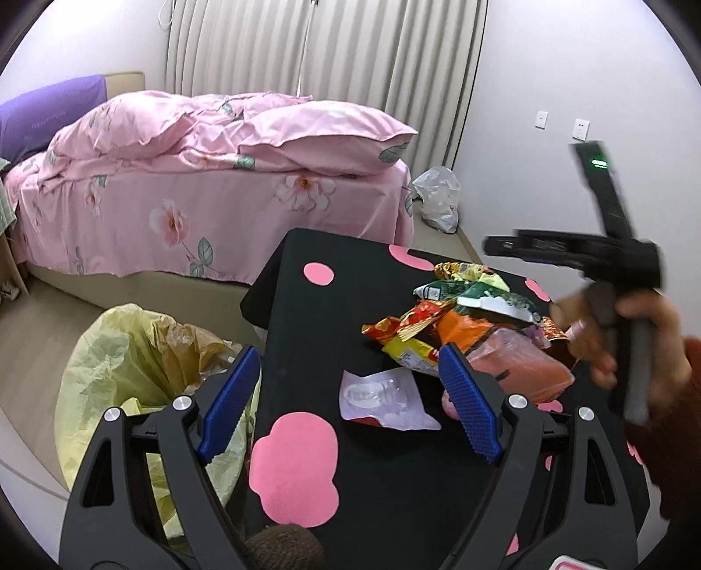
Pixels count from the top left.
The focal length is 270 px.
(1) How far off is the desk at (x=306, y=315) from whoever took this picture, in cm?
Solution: 27.1 centimetres.
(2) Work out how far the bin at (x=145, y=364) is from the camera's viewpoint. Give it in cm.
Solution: 20.9 centimetres.
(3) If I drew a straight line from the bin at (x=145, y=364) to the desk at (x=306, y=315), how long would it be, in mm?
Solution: 184 millimetres.
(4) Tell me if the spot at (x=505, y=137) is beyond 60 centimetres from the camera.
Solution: Yes.
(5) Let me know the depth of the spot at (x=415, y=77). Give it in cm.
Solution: 164.0 centimetres.
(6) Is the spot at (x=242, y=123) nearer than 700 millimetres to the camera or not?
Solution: Yes.
